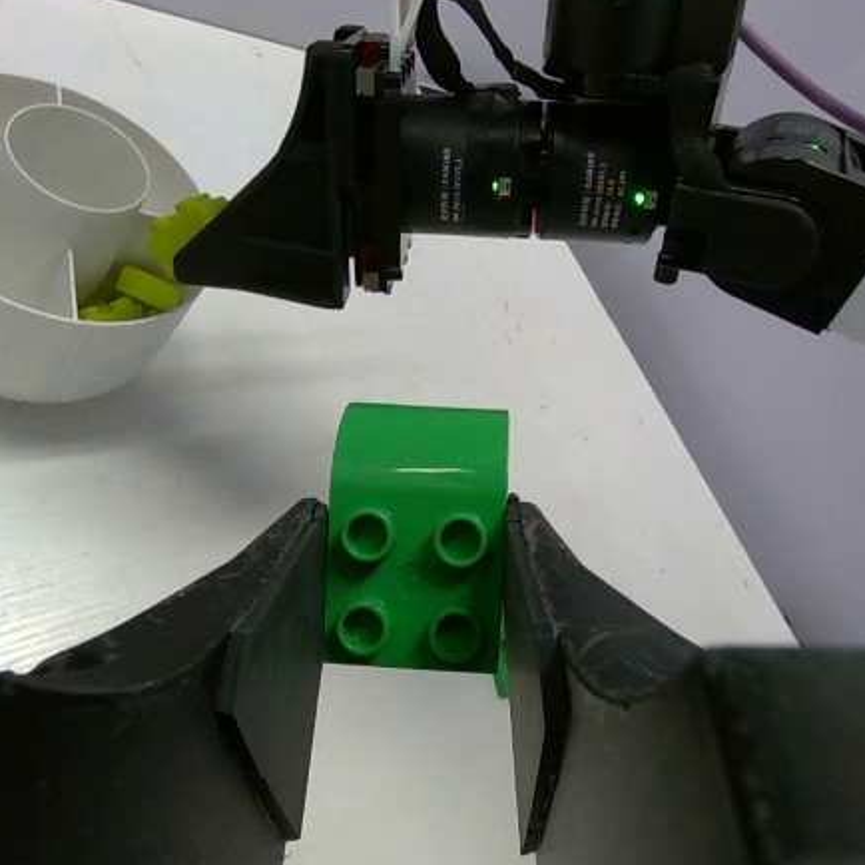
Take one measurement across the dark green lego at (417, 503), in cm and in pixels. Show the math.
Actual span: about 4.7 cm
Endpoints: (410, 667), (422, 408)
Span in pixels = sqrt((422 - 410)^2 + (667 - 408)^2) = 259 px
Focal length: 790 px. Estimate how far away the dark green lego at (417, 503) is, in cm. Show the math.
Depth = focal length * actual span / span in pixels = 790 * 4.7 / 259 = 14.3 cm
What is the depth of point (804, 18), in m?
0.730
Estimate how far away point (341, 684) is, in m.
0.433
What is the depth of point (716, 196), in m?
0.277
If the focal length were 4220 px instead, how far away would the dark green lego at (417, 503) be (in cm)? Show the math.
Depth = focal length * actual span / span in pixels = 4220 * 4.7 / 259 = 76.6 cm
